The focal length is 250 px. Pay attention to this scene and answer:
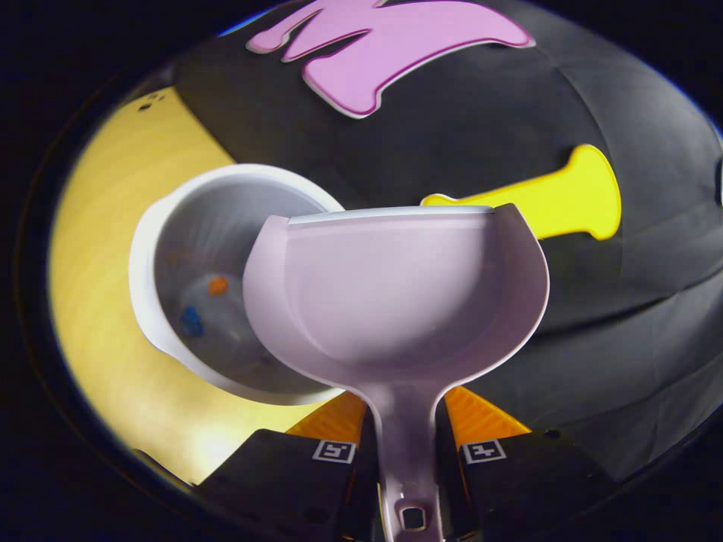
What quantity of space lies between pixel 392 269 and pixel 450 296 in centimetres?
4.6

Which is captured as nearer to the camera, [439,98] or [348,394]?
[348,394]

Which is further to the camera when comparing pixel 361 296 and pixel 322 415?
pixel 361 296

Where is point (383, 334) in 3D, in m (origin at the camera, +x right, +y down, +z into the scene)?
(0.014, 0.048, 0.155)

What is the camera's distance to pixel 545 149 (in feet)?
0.636

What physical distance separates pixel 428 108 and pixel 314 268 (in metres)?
0.258

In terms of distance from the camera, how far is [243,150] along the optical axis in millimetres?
426

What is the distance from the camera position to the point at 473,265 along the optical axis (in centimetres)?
15.8

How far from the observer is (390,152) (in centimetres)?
30.5

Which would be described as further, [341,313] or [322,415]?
[341,313]

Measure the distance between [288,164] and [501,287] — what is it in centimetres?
43.4

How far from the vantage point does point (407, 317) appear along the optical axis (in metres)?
0.156

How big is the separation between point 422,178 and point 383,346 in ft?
0.908

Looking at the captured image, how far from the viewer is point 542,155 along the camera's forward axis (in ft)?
0.662

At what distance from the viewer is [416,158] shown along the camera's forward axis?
0.969ft

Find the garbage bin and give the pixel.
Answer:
(172, 256)

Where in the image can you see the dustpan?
(398,301)

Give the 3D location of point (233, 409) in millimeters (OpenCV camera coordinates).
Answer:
(-224, 247, 291)

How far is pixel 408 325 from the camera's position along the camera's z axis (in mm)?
154
